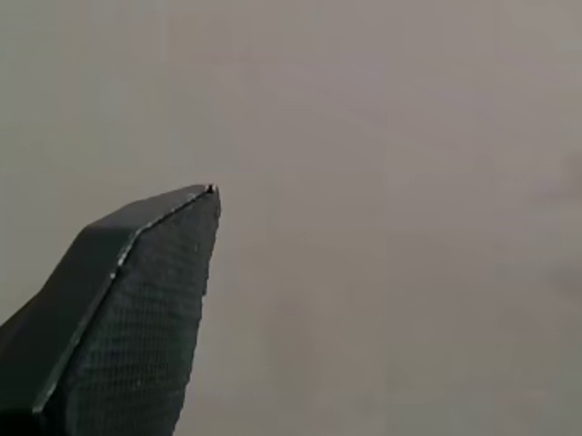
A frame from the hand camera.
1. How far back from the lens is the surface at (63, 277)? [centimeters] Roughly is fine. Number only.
7
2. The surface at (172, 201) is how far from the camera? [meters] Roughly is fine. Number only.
0.09
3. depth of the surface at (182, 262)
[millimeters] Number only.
91
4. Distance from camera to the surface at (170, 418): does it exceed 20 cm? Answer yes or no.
No
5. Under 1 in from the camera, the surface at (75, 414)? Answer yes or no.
No
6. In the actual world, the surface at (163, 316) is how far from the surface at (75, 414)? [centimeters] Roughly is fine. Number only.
2
